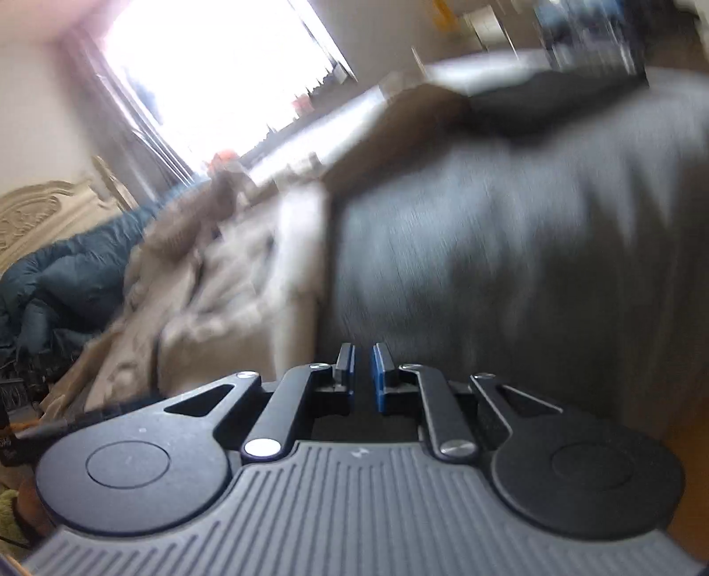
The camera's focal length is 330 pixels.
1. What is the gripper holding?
The gripper isn't holding anything.
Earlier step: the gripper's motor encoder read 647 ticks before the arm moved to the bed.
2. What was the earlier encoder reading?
647 ticks
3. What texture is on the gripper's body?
parallel ridges
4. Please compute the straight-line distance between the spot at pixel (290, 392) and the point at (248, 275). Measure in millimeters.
roughly 307 mm
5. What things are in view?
bed, headboard, dark bedding, beige cloth, window, gripper
